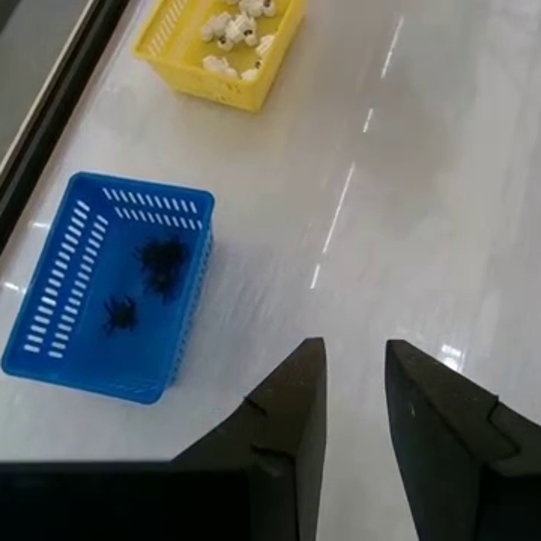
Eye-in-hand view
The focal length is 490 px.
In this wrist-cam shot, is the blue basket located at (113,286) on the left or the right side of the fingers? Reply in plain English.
To grasp the blue basket located at (113,286), the jaws have to slide left.
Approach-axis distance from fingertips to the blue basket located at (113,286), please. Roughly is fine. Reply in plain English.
Only counting the approach direction, the blue basket located at (113,286) is forward of the fingertip plane by 0.27 metres.
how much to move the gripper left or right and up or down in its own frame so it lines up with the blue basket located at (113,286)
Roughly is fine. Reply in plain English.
The sideways and vertical offset from the gripper's axis to the blue basket located at (113,286) is 0.17 metres left and 0.09 metres down.
